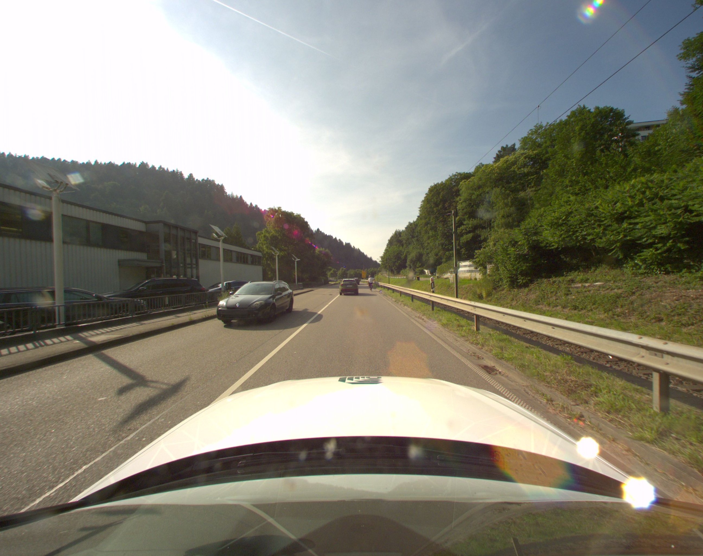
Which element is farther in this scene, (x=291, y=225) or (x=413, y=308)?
(x=291, y=225)

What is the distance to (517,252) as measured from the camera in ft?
61.9

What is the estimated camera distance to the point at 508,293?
20.0m

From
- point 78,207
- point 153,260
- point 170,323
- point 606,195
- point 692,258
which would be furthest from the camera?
point 153,260

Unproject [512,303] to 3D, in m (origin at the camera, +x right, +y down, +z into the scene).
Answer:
(10.72, 1.86, 18.06)

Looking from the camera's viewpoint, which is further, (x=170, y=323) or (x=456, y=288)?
(x=456, y=288)

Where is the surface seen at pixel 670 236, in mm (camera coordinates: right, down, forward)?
(12683, -1587, 10641)

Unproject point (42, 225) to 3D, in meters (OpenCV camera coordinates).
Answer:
(-16.26, -2.61, 13.62)

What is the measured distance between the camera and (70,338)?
6440 mm

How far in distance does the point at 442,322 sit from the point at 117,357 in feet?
25.8

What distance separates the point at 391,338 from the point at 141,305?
9270 mm

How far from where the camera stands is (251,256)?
4032 cm

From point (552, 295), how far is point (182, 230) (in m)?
28.3

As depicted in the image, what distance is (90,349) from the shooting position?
5655mm

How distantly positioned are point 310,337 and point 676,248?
15.3m

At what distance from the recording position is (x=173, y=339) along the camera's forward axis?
6805mm

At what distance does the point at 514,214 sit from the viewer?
53019 mm

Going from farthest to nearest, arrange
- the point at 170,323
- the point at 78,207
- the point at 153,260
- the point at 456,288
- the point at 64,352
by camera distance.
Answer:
the point at 456,288 > the point at 153,260 > the point at 78,207 > the point at 170,323 > the point at 64,352

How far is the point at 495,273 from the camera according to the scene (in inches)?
856

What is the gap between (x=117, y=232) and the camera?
17861 mm

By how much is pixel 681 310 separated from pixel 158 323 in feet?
59.5

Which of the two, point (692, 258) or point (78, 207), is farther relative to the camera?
point (78, 207)

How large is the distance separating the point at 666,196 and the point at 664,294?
424cm
